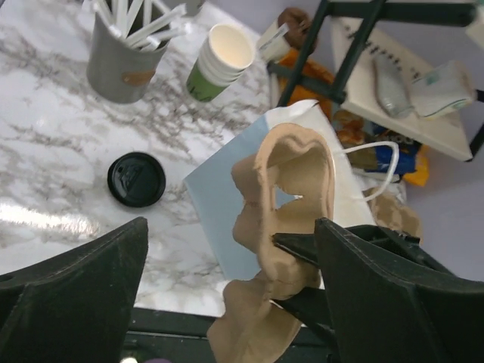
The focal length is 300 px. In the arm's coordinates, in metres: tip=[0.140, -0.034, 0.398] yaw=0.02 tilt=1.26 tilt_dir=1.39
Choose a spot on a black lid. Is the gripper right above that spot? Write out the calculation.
Black lid: pixel (137, 181)
Going straight down, the gripper lands at: (108, 266)
Gap right in the image ≈ 0.022 m
Gap up in the image ≈ 0.138 m
Image right, in the arm's axes = (cos(yaw), sin(yaw)) = (cos(0.02), sin(0.02)) = (1.000, 0.020)
Image up, in the arm's axes = (-sin(yaw), cos(yaw)) = (-0.020, 1.000)
Move = gap right · image right + gap up · image up = 0.022 · (1.000, 0.020) + 0.138 · (-0.020, 1.000) = (0.019, 0.138) m
Target = tip + move = (0.140, -0.034) + (0.019, 0.138) = (0.159, 0.104) m
Length of the move = √(0.019² + 0.138²) = 0.139 m
Lined up (within 0.02 m)? 0.139 ≥ 0.02, so no
